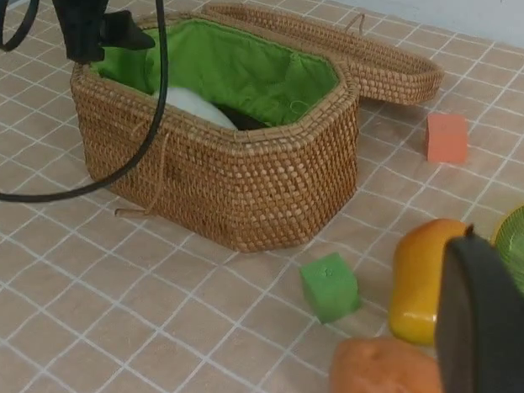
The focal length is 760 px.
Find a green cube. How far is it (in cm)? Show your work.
Pixel: (329, 282)
Opposite edges: (317, 260), (343, 316)
Apparent size = sqrt((343 - 317)^2 + (316 - 260)^2) = 62 px
Real size ≈ 4.6 cm
Distance = focal length * real size / apparent size = 760 * 4.6 / 62 = 56.4 cm
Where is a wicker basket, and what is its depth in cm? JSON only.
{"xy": [255, 185], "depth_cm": 61.0}
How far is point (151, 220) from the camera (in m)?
0.714
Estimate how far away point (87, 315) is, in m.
0.626
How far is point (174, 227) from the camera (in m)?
0.705
